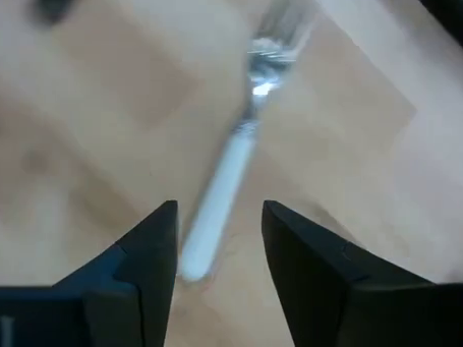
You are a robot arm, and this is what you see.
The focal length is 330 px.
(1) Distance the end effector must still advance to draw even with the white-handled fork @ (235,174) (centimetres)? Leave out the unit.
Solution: 8
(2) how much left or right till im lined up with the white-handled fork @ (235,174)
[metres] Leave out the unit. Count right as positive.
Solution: 0.01
